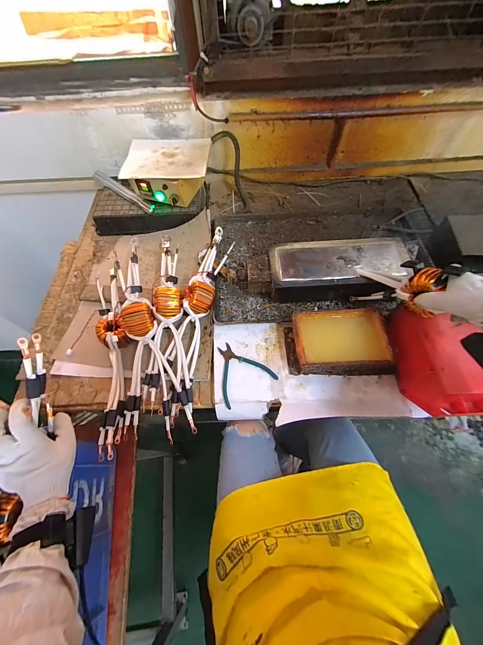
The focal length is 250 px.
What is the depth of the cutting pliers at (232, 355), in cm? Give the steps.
Edges: (225, 407), (277, 375)
Actual span parallel to the image plane ≈ 13.9 cm
Span in the image = sqrt((277 - 225)^2 + (407 - 375)^2) = 61 px
Depth = focal length * actual span / span in the image = 250 * 13.9 / 61 = 57.0 cm
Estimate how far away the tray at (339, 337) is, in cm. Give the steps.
Edges: (285, 345), (389, 340)
Actual span parallel to the image plane ≈ 23.3 cm
Span in the image = sqrt((389 - 285)^2 + (345 - 340)^2) = 104 px
Depth = focal length * actual span / span in the image = 250 * 23.3 / 104 = 56.0 cm
